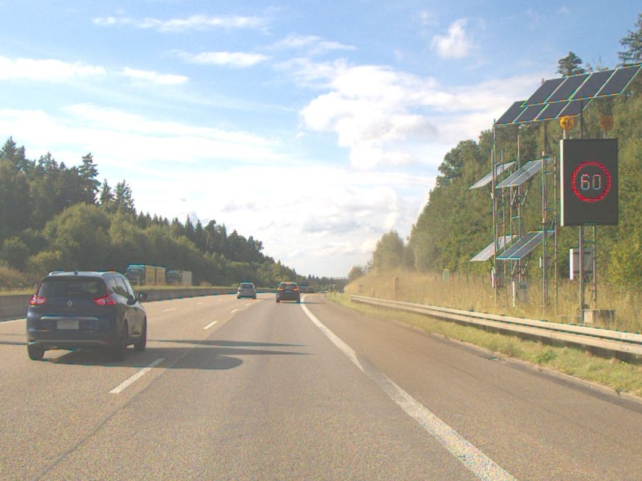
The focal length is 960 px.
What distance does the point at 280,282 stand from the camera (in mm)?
76411

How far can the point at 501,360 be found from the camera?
20348mm

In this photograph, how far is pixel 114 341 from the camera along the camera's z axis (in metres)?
16.7

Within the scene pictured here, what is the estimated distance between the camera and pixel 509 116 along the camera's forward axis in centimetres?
2884

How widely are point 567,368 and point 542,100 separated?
995 cm

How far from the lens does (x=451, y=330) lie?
94.7 feet

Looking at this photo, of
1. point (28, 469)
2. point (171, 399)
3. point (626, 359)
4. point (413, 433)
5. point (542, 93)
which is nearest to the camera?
point (28, 469)

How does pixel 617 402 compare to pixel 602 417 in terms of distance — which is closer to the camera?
pixel 602 417

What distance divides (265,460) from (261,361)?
10448 mm

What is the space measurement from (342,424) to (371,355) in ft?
34.7

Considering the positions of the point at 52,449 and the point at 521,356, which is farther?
the point at 521,356

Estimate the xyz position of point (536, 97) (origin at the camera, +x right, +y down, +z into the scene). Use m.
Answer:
(5.62, -3.56, 25.60)

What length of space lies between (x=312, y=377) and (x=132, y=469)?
8116 millimetres

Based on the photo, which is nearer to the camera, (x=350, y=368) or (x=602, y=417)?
(x=602, y=417)

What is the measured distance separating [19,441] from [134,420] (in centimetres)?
178

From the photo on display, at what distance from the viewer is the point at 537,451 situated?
9080mm

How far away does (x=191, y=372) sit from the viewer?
1608 centimetres

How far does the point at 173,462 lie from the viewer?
8194 mm

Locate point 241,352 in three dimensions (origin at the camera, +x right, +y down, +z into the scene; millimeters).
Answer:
(-1750, 2369, 21126)

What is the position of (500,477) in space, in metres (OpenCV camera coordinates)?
(1.45, 1.83, 7.79)

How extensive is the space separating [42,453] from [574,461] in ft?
15.5

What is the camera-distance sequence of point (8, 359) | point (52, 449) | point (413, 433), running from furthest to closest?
point (8, 359) > point (413, 433) > point (52, 449)

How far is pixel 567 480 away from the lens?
765 centimetres
